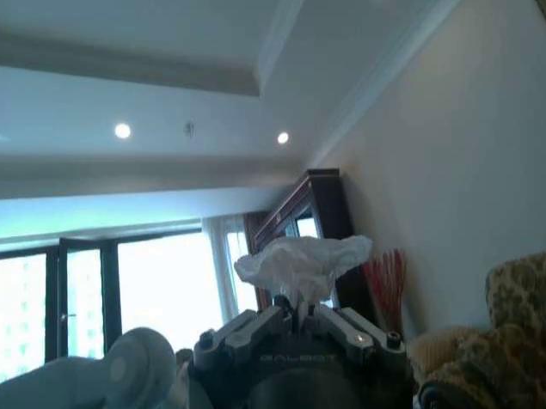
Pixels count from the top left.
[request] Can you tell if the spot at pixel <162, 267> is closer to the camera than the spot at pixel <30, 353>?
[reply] no
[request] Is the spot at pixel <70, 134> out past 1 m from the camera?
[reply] yes
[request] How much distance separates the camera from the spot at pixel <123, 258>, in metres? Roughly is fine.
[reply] around 3.7 m
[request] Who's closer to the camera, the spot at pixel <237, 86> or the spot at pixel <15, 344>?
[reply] the spot at pixel <237, 86>
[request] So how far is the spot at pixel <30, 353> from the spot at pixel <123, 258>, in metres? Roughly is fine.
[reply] around 1.2 m
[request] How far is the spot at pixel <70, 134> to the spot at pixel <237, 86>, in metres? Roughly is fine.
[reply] around 1.4 m
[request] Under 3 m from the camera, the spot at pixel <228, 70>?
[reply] yes
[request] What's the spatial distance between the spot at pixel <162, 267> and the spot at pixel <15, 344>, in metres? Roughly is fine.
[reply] around 1.6 m
